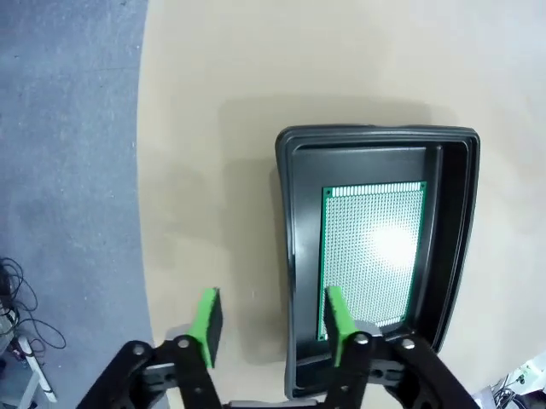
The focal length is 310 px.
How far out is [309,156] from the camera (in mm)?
175

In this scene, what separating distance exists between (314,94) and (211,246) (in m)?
0.11

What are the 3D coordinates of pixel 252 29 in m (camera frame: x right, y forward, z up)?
(-0.011, 0.150, 0.099)

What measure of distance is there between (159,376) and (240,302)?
4.14 inches

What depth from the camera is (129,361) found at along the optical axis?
0.09 m

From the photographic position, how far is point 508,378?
0.61 m

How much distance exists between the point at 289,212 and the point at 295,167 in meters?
0.03

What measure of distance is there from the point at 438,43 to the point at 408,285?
185mm

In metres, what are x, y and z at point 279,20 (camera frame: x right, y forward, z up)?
(0.003, 0.151, 0.106)

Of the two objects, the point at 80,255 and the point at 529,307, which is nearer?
the point at 529,307

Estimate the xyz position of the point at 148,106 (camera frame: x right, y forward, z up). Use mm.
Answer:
(-68, 152, 55)

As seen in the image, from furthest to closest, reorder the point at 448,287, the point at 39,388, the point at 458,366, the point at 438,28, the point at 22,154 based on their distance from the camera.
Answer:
the point at 39,388
the point at 22,154
the point at 458,366
the point at 448,287
the point at 438,28

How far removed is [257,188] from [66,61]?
1.09 m

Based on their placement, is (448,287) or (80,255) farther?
(80,255)

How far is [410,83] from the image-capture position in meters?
0.18

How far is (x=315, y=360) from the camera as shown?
8.76 inches

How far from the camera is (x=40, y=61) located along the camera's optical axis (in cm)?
78.8

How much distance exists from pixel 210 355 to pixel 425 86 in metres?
0.20

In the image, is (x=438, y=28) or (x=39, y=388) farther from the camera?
(x=39, y=388)

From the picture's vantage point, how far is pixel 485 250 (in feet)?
0.78

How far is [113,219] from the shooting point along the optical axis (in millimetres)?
1018

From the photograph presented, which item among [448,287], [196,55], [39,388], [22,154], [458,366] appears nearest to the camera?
[196,55]

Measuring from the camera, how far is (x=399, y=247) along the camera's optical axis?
0.21 metres
